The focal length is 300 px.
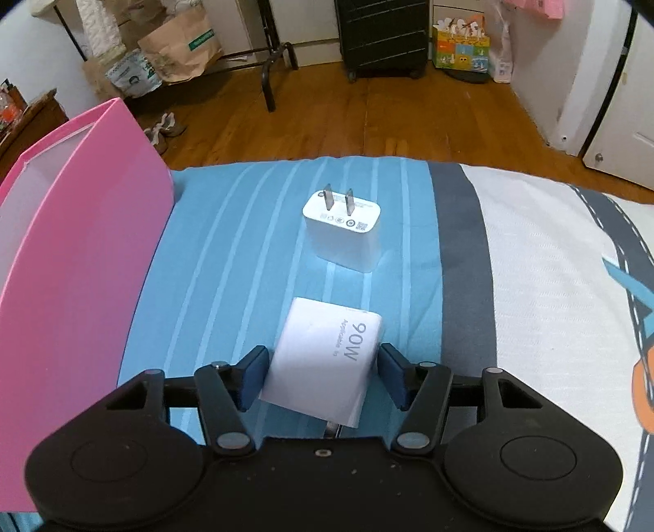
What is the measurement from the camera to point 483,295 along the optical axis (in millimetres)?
167

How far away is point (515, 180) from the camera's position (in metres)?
0.216

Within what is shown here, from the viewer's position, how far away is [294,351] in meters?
0.133

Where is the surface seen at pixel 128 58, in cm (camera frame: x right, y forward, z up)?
(-84.8, 84.2, 98.6)

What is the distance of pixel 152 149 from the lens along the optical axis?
208 millimetres

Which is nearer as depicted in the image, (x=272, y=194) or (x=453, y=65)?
(x=272, y=194)

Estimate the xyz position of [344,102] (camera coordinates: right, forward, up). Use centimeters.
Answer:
(8.2, 100.4, 68.3)

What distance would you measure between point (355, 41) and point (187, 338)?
123.9 centimetres

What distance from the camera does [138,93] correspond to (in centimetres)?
101.3

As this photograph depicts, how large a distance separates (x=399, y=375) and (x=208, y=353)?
128mm

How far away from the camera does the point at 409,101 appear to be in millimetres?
975

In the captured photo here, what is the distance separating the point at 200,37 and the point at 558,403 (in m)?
1.491

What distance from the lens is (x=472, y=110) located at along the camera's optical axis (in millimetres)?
925

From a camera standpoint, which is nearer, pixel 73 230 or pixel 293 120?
pixel 73 230

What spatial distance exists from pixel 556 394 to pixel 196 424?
0.675 feet

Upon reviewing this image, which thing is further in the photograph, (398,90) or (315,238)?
(398,90)

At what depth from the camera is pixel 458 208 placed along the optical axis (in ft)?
0.663
